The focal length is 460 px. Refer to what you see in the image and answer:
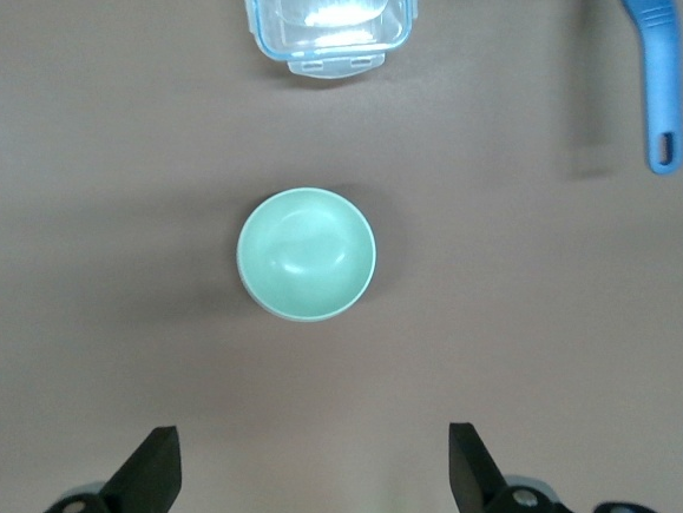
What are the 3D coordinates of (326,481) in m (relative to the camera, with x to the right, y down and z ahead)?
(-0.019, 0.284, 0.567)

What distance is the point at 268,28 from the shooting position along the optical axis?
0.386 meters

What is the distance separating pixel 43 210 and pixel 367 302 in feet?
1.162

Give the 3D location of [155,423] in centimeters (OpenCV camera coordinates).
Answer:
(-22.2, 20.0, 53.8)

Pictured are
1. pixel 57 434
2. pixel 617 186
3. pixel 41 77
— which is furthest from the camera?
pixel 57 434

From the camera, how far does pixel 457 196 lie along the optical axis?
1.590 ft

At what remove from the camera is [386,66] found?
1.475ft

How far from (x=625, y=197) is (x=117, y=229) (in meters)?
0.545

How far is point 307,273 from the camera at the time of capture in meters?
0.485

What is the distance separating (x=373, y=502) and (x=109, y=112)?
1.796 ft

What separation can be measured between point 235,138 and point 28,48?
20.5cm

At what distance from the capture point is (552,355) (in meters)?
0.535

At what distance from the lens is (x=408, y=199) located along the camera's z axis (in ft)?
1.589

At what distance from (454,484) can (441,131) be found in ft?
1.273

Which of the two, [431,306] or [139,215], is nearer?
[139,215]

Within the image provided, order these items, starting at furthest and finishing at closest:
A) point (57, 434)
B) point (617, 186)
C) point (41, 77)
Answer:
point (57, 434)
point (617, 186)
point (41, 77)

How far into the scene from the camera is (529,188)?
484mm

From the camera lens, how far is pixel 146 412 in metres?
0.534

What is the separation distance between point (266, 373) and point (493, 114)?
0.376 meters

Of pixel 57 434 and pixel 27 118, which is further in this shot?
pixel 57 434

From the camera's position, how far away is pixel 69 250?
48.3cm

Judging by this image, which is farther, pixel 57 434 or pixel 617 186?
pixel 57 434

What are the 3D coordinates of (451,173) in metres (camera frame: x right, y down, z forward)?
(0.115, -0.086, 0.478)
